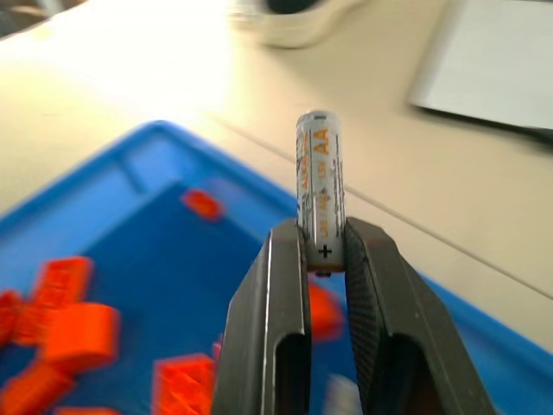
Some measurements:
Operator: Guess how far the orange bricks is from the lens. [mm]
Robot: About 195 millimetres.
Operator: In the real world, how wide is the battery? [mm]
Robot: That'd be about 14 millimetres.
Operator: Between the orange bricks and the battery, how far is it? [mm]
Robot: roughly 177 millimetres
